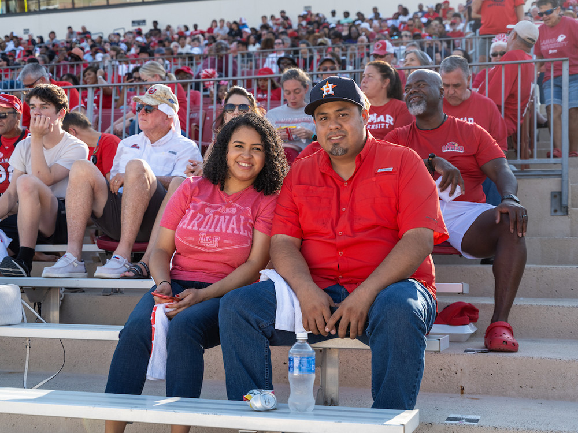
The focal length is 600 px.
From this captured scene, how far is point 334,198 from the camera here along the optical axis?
8.39 ft

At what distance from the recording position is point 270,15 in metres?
18.5

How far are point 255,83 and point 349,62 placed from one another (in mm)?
6138

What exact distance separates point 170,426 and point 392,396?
111 centimetres

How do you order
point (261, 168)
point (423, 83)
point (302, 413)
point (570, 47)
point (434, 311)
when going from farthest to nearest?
point (570, 47) → point (423, 83) → point (261, 168) → point (434, 311) → point (302, 413)

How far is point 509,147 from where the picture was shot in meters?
5.48

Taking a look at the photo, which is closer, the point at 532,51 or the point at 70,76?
the point at 532,51

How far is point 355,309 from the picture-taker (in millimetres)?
2221

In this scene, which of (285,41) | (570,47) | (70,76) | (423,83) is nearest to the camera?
(423,83)

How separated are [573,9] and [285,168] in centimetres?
909

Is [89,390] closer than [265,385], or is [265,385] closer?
[265,385]

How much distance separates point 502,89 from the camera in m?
5.20

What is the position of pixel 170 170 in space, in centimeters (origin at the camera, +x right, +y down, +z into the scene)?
(-84, -32, 420)

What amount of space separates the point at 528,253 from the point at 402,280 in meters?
2.13

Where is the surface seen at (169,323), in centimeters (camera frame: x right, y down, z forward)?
(-49, 44, 247)

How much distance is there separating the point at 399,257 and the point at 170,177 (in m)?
2.18

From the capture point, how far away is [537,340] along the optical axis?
3082 mm

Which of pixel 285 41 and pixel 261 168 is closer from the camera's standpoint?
pixel 261 168

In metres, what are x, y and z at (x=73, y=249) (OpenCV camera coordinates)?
(-1.33, 0.21, 3.69)

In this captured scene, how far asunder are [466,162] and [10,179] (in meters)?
3.56

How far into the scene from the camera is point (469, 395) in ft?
8.99

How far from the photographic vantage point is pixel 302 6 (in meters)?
18.3

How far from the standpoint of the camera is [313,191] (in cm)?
260
